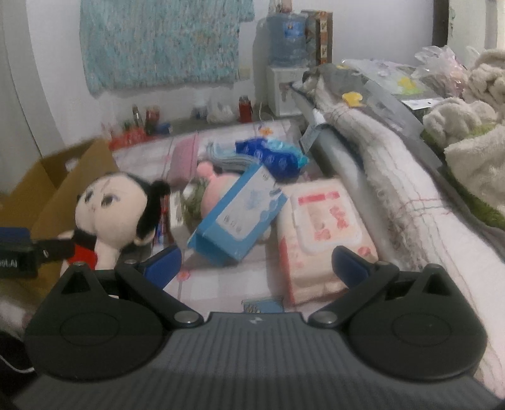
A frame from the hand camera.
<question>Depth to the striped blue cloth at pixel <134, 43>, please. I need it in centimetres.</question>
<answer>130.3 centimetres.</answer>
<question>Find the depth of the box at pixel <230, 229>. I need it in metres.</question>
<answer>0.288 metres.</answer>
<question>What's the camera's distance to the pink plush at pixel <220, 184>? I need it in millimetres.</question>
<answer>335 millimetres.</answer>
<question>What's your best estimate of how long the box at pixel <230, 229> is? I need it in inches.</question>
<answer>5.3 inches.</answer>
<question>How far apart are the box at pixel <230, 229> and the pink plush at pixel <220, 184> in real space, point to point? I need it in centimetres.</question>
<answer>7.7 centimetres.</answer>
